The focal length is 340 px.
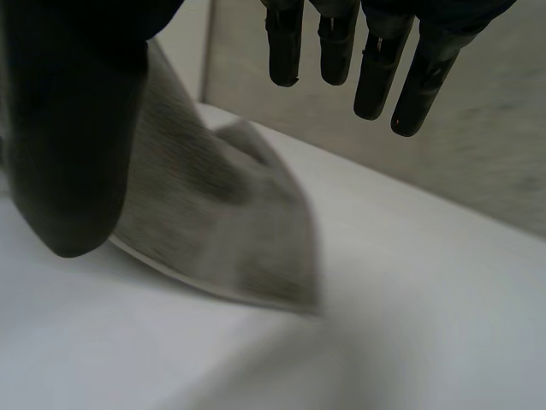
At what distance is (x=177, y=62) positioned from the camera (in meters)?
0.838

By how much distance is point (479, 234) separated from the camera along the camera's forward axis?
0.466m

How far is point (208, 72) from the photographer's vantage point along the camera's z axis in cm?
91.2

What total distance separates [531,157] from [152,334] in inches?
22.27

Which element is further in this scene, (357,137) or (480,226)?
(357,137)

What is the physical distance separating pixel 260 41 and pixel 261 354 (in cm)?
73.3

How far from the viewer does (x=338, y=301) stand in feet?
0.915

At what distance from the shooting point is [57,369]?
20.9 centimetres

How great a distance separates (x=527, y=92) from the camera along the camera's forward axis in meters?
0.490

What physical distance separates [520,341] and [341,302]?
0.483 feet

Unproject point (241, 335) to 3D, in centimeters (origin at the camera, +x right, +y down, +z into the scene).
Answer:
(-2.2, 9.2, 24.0)

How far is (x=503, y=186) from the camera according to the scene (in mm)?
534

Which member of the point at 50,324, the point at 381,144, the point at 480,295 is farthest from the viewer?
the point at 381,144

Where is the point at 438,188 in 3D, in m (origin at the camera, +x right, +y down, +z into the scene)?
(0.294, -0.029, 0.599)

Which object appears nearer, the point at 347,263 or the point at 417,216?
the point at 347,263

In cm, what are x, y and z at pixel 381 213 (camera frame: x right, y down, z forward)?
(14.8, 1.2, 46.2)

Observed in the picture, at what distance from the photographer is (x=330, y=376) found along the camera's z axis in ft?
0.714

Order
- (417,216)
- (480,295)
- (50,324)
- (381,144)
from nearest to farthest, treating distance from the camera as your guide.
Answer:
(50,324) → (480,295) → (417,216) → (381,144)

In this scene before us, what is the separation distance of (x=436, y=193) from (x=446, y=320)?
0.375 metres

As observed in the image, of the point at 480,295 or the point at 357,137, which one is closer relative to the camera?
the point at 480,295

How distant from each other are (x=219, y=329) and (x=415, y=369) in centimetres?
13.8

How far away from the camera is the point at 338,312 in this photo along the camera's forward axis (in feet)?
0.877

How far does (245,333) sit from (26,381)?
0.444 ft
